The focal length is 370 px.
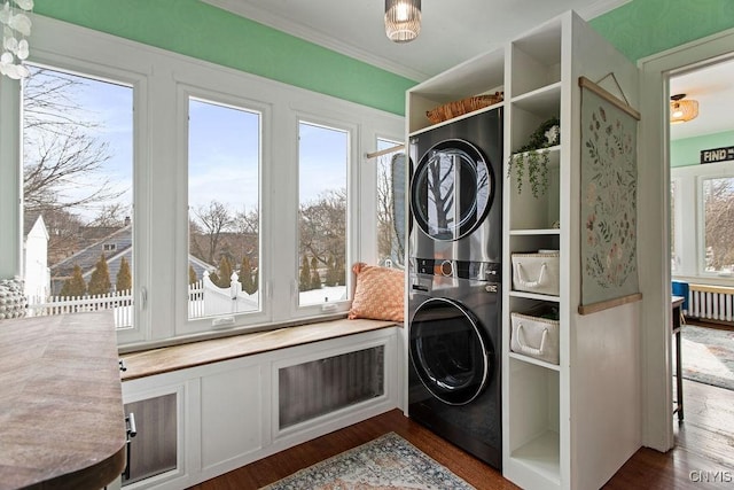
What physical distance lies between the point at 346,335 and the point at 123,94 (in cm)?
192

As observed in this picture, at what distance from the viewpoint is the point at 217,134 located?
236 centimetres

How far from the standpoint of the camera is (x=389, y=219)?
10.4ft

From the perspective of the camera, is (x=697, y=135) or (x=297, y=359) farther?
(x=697, y=135)

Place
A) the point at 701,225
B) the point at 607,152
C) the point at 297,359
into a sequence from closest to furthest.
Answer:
the point at 607,152
the point at 297,359
the point at 701,225

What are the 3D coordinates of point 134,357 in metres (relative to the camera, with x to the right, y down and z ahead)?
(-1.22, 0.59, 1.94)

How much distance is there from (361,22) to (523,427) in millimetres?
2741

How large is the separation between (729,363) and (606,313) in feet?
9.88

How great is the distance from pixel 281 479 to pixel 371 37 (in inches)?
115

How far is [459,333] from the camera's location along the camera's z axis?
2176mm

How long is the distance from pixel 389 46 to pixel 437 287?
191cm

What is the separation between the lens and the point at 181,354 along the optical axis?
201cm

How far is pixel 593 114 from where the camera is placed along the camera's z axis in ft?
5.79

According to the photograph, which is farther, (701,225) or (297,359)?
(701,225)

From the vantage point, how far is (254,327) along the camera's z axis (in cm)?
246

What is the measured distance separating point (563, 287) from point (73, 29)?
272 centimetres

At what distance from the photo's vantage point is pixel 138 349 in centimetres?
205

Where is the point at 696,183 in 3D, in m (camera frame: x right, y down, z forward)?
(4.85, -0.91, 5.43)

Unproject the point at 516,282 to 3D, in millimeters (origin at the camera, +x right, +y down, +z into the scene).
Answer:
(760, 192, 1878)

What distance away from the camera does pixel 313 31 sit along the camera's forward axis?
2.64 m

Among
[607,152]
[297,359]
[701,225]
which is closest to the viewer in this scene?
[607,152]

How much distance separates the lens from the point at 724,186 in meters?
5.22
